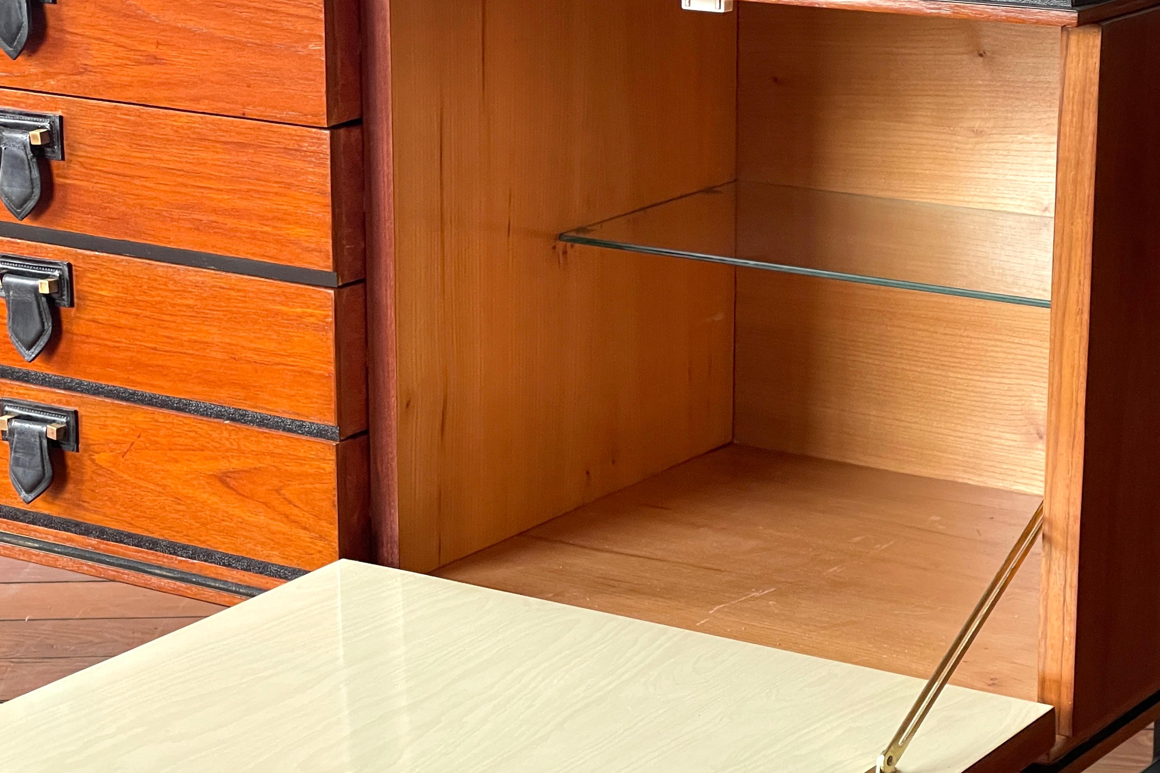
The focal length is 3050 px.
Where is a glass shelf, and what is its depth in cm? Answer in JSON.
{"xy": [844, 240], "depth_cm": 224.5}
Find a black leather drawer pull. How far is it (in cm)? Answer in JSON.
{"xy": [20, 153], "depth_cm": 217.7}
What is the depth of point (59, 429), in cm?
223.5
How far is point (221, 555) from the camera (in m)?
2.20
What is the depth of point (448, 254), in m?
2.15
